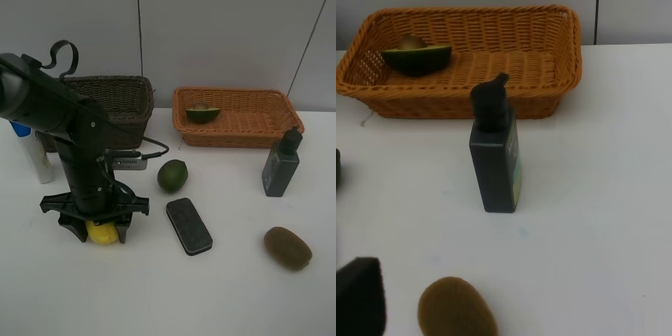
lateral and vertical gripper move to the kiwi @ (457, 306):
left 6.6 cm, down 16.9 cm
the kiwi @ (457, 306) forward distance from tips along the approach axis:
18.8 cm
